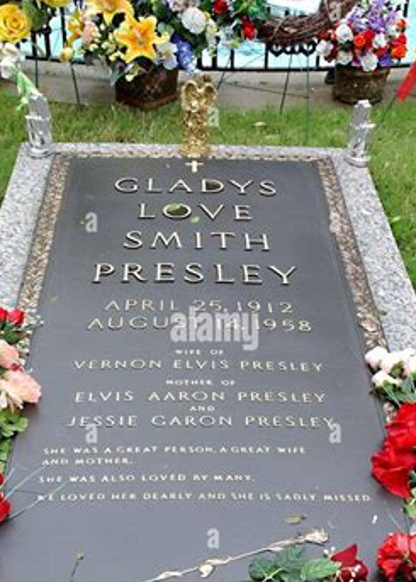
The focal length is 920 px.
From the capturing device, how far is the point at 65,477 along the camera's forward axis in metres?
2.85

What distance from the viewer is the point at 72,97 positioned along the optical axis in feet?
20.8

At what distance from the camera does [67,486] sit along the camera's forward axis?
9.23 feet

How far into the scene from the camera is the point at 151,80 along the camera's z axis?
19.8ft

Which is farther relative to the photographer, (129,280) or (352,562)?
(129,280)

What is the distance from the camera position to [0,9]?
4.18 m

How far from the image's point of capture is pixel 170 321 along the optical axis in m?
3.57

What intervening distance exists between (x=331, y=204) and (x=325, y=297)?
0.79m

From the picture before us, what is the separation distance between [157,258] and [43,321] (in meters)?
0.64

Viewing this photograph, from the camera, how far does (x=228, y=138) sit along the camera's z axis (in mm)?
5656

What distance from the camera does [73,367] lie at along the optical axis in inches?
130

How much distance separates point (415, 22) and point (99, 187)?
5118 millimetres

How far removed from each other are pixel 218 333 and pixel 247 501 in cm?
88

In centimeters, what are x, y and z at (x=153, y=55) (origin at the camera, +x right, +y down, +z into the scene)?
(-33, -144, 582)

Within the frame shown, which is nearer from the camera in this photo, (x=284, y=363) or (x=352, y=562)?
(x=352, y=562)

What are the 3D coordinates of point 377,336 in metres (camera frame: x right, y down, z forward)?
(0.65, 0.18, 3.52)

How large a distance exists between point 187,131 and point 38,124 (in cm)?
74

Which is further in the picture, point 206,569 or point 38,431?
point 38,431

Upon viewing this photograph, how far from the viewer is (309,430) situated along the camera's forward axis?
10.1ft

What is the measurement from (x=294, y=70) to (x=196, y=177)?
240 centimetres

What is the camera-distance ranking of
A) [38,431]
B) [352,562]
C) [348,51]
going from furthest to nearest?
1. [348,51]
2. [38,431]
3. [352,562]

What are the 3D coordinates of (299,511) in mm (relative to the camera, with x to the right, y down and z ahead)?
(278, 669, 2757)

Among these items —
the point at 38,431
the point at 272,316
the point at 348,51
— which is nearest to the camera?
the point at 38,431
